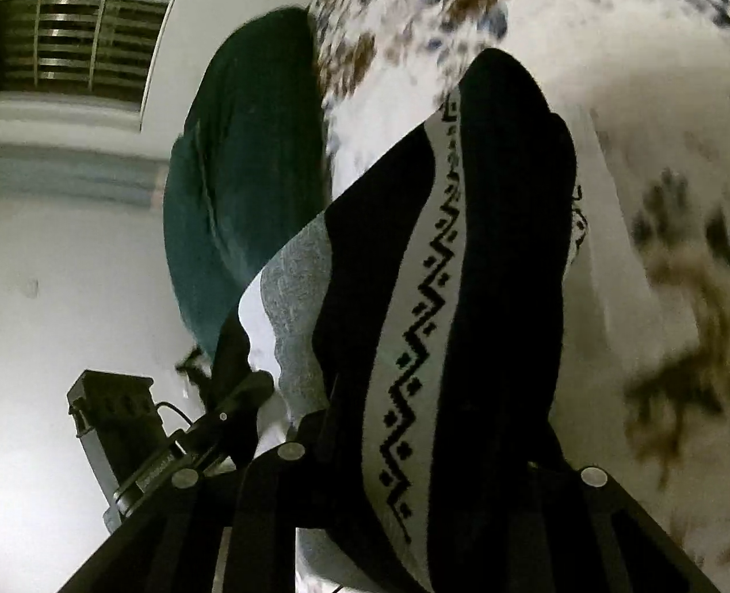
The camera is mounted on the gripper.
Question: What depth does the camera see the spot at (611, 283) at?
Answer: 0.169 m.

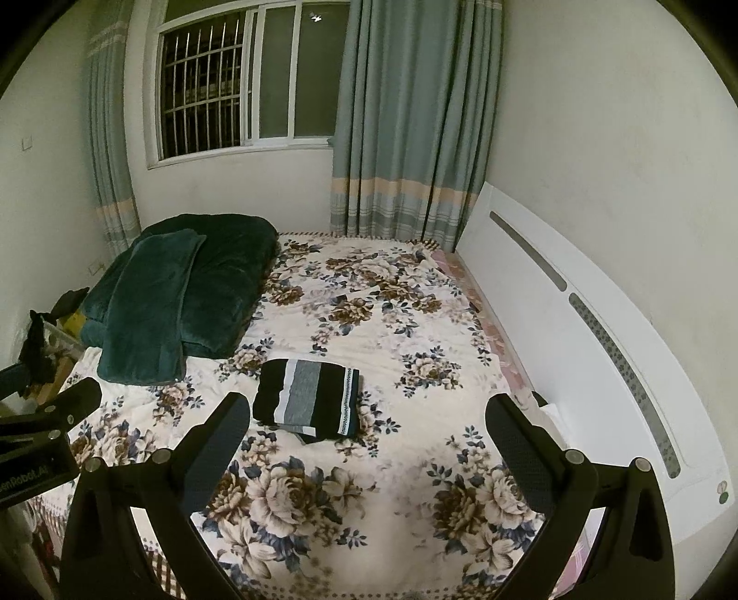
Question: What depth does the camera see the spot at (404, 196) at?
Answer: 1.565 m.

